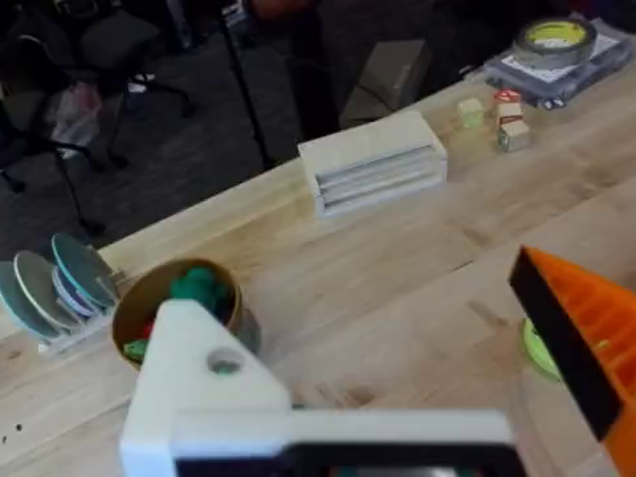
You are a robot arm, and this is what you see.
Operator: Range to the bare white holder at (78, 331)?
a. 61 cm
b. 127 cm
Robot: a
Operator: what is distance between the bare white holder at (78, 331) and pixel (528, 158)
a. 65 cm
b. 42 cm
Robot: a
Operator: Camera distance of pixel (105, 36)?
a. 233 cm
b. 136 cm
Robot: a
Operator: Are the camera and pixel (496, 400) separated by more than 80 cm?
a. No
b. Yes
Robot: a
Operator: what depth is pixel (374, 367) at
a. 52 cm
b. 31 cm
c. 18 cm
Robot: a
